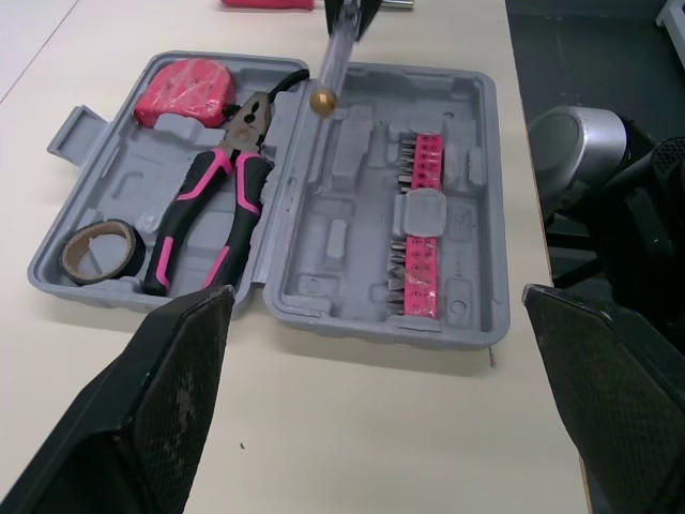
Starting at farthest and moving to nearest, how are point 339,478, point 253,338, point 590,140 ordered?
point 590,140
point 253,338
point 339,478

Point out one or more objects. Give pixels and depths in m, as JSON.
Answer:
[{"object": "pink tape measure", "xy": [182, 90], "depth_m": 0.285}, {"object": "pink-and-black pliers", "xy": [191, 205], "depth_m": 0.239}, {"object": "tape roll", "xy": [74, 258], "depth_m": 0.229}]

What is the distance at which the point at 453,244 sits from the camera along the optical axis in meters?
0.238

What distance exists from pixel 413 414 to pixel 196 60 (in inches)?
10.87

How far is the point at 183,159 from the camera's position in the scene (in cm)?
27.0

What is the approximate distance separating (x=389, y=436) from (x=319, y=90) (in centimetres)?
16.4

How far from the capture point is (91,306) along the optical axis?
0.227 m

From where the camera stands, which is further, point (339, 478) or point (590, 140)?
point (590, 140)

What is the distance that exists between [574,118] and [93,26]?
42.6cm

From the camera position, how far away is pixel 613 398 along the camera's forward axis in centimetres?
6.9

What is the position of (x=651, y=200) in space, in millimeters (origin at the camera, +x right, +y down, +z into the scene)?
(201, -38, 276)

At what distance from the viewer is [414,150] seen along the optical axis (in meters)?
0.261

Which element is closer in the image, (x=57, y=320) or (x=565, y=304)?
(x=565, y=304)

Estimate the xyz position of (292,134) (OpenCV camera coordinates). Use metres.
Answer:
(-0.033, -0.078, 0.265)

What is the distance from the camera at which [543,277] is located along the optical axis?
23.2 cm

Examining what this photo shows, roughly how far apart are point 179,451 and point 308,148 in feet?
0.692

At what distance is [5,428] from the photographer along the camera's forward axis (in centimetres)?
19.6

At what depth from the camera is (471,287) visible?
0.734 feet
